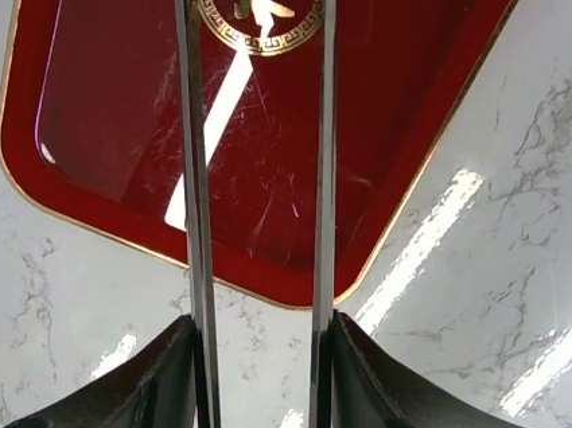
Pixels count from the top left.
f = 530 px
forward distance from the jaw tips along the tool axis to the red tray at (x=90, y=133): 11.1 cm
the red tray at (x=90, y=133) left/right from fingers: 7.6 cm to the left
